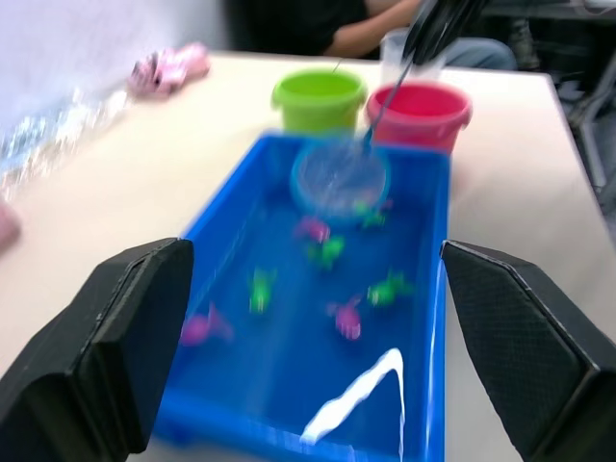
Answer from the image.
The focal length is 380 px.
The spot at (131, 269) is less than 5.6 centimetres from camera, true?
no
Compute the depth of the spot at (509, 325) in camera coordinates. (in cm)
7 centimetres
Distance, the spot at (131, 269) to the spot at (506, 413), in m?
0.08 metres
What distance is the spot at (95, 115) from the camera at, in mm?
668 millimetres
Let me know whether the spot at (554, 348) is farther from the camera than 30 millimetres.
yes
